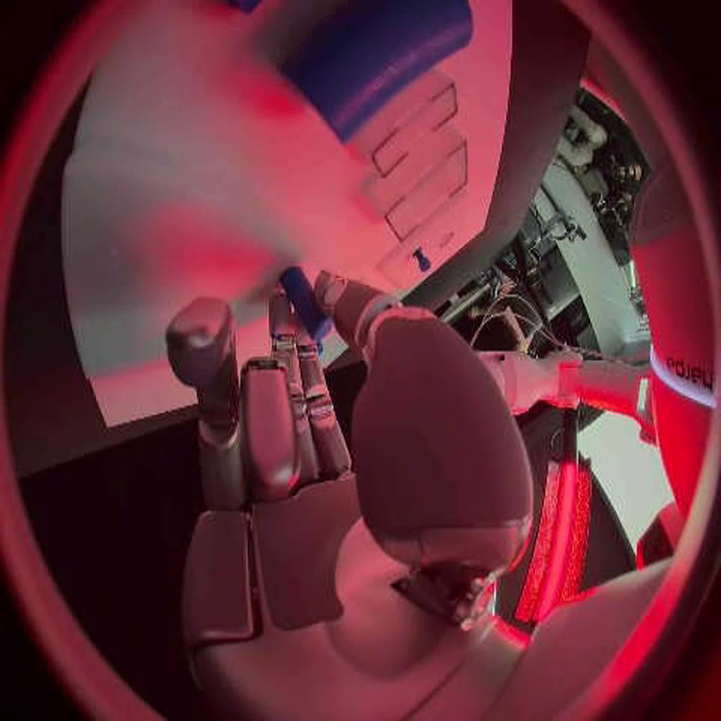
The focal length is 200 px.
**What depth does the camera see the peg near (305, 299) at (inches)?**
Looks like 4.8 inches.

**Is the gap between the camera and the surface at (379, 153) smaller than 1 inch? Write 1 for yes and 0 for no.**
0

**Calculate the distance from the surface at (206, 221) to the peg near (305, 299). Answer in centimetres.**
They're about 6.8 centimetres apart.

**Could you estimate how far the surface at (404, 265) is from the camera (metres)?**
It's roughly 0.221 metres from the lens.

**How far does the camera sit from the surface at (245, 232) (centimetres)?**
Approximately 8.7 centimetres.

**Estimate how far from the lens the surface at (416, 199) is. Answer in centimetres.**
The surface at (416, 199) sits about 11.8 centimetres away.

